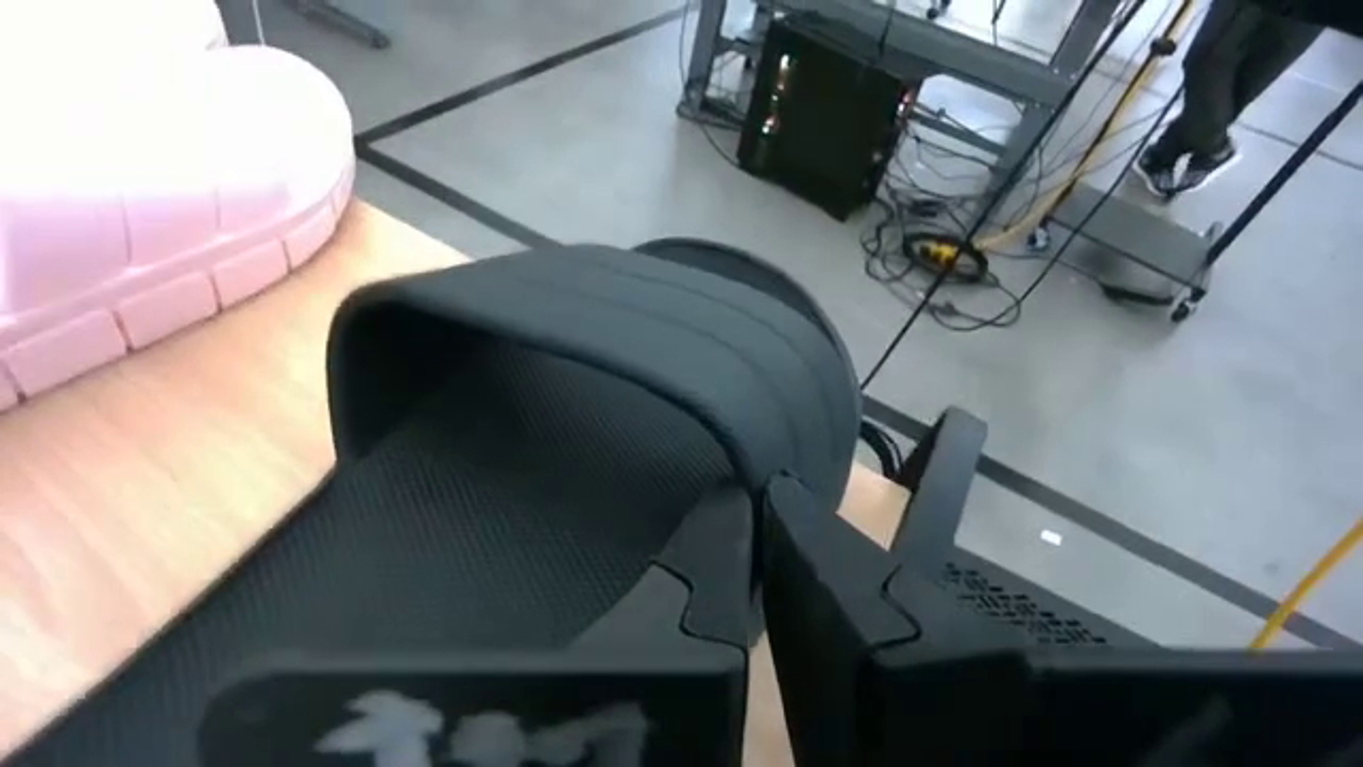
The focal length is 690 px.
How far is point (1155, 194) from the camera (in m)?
2.734
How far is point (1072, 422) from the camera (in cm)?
179.2
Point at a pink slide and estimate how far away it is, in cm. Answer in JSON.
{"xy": [177, 156], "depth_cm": 17.5}
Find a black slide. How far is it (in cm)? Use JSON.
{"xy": [484, 614], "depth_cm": 12.5}
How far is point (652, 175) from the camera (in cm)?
223.6
